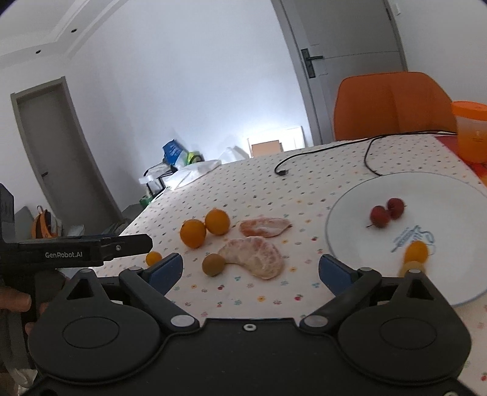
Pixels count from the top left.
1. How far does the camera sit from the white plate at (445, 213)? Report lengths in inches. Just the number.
7.7
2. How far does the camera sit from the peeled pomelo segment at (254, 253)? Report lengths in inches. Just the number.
10.0
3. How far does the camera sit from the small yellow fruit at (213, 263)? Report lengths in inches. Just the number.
10.1
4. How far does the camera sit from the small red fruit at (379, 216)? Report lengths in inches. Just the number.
8.8
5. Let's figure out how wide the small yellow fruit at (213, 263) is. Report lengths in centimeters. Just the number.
2.6
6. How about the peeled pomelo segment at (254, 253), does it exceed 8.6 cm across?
No.
